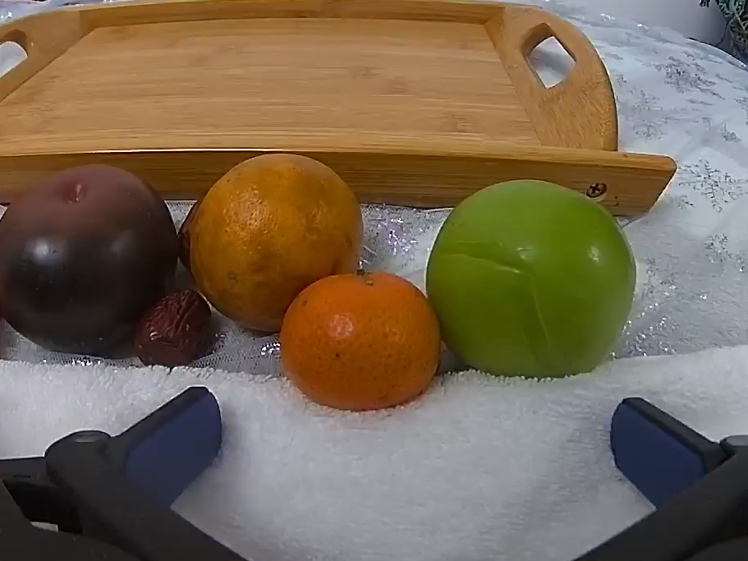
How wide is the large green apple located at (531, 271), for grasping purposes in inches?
About 2.2 inches.
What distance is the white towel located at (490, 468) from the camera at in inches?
Close to 5.4 inches.
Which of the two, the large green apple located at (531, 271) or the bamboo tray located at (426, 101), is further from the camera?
The bamboo tray, it's more distant.
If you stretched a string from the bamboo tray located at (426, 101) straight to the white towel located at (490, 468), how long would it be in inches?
8.1 inches or so.
